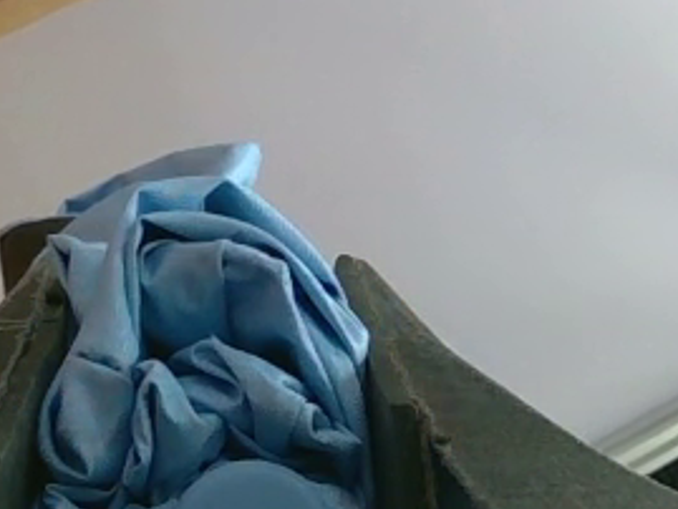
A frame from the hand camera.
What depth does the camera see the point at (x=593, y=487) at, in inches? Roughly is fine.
roughly 3 inches
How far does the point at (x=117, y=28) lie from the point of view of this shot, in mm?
roughly 733 millimeters
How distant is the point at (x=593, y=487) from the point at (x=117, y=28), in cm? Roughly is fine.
roughly 70 centimeters
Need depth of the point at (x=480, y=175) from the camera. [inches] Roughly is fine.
roughly 34 inches
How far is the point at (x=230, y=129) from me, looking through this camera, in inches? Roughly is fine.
roughly 31 inches
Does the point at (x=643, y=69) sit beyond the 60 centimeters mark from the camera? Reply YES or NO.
YES
